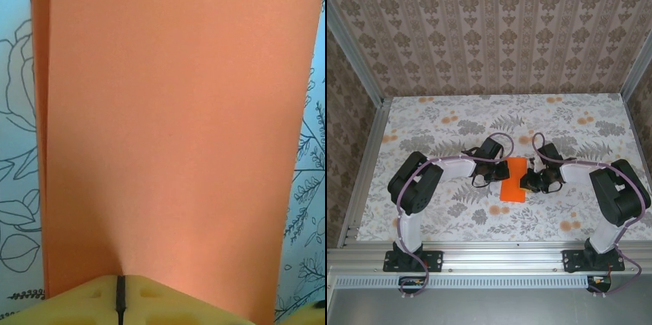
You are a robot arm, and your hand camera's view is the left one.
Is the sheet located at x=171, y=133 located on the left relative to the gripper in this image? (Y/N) N
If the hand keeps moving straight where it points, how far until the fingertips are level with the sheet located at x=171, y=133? 1.8 centimetres
